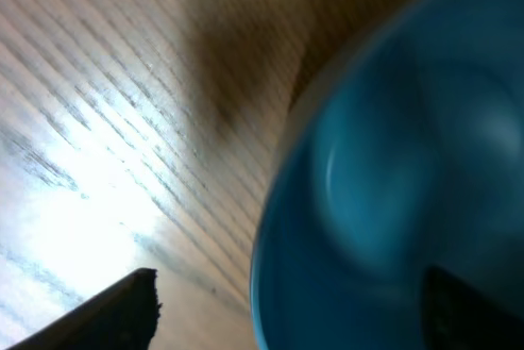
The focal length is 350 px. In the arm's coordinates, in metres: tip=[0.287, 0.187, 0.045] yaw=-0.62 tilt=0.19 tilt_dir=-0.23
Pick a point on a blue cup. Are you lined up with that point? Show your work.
Blue cup: pixel (450, 167)
Spot straight below the gripper: (255, 195)
Offset right in the image ≈ 0.084 m
Offset up in the image ≈ 0.010 m
Image right, in the arm's axes = (cos(yaw), sin(yaw)) = (cos(-0.62), sin(-0.62)) = (0.814, -0.581)
Image up, in the arm's axes = (-sin(yaw), cos(yaw)) = (0.581, 0.814)
Move = offset right × image right + offset up × image up = 0.084 × (0.814, -0.581) + 0.010 × (0.581, 0.814) = (0.074, -0.041) m
Target = tip + move = (0.287, 0.187) + (0.074, -0.041) = (0.361, 0.146) m
Distance to move = √(0.074² + (-0.041)²) = 0.085 m
Lined up (within 0.02 m)? 0.085 ≥ 0.02, so no
